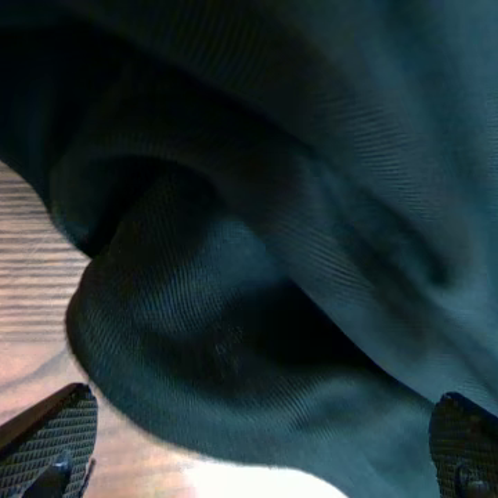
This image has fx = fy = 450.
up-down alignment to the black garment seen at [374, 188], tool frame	Up 0.038 metres.
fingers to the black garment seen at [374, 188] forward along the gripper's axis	0.033 metres.
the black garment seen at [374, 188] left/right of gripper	Right.
